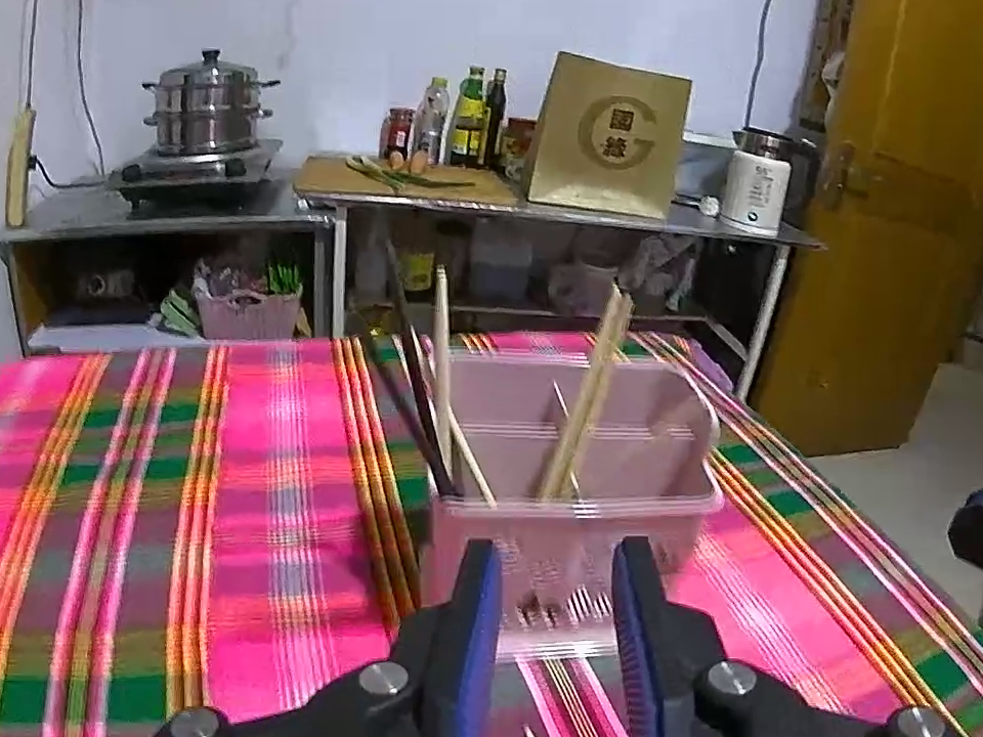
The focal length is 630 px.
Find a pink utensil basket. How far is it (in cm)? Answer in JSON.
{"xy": [644, 478], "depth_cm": 34.5}
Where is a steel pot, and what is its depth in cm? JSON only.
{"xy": [206, 109], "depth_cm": 103.1}
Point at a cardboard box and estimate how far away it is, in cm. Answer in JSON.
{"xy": [610, 123], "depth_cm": 115.4}
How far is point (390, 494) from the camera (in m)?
0.439
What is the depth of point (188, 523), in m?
0.369
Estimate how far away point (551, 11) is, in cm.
140.1
